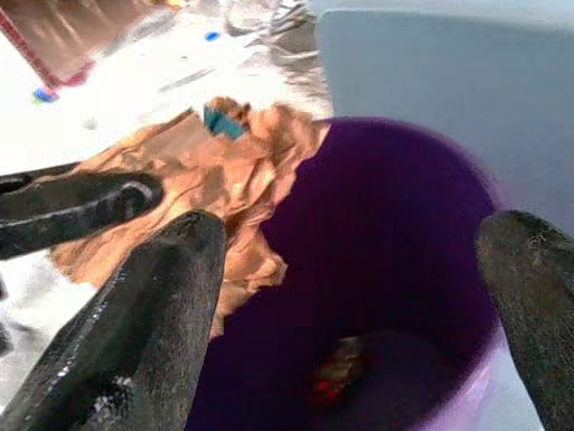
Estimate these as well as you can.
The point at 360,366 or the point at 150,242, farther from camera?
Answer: point at 360,366
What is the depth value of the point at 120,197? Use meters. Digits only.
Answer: 0.202
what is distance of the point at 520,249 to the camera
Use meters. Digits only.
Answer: 0.081
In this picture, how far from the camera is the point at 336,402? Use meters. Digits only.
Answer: 0.518
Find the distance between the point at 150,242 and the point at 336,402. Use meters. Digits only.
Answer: 0.490
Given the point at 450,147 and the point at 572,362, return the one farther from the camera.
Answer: point at 450,147
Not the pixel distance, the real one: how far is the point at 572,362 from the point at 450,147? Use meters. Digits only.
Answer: 0.275
